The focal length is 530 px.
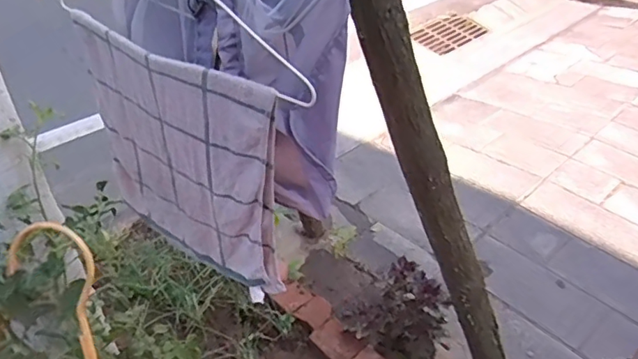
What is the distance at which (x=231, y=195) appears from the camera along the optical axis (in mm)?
645

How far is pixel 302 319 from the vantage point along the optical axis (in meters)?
1.608

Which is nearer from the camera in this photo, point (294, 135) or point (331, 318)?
point (294, 135)

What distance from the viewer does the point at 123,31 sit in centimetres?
64.8

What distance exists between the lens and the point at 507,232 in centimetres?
202.5

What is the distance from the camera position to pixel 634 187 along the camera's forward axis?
7.327ft

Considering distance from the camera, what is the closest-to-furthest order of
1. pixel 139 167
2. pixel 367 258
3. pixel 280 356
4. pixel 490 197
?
pixel 139 167 < pixel 280 356 < pixel 367 258 < pixel 490 197

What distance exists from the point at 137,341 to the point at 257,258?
49.3 centimetres

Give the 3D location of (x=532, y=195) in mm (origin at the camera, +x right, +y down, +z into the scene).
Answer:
(868, 63, 2140)

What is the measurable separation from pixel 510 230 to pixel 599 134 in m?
0.952

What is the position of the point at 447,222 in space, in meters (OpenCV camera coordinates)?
(0.253, 0.082, 1.039)

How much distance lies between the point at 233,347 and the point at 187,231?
2.902 feet

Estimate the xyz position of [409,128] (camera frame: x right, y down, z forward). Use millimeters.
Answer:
(156, -88, 899)

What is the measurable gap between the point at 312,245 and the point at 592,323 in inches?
38.28

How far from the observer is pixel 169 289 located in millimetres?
1653

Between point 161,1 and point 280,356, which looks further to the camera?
point 280,356

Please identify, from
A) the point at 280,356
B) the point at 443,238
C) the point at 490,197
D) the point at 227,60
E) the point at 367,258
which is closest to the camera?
the point at 227,60

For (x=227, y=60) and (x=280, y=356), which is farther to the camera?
(x=280, y=356)

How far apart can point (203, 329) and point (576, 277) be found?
1.258 m

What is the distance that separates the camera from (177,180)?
69.4cm

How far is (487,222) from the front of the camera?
206.5 cm

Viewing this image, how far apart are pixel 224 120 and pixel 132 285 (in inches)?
49.35

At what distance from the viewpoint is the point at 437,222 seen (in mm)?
1044
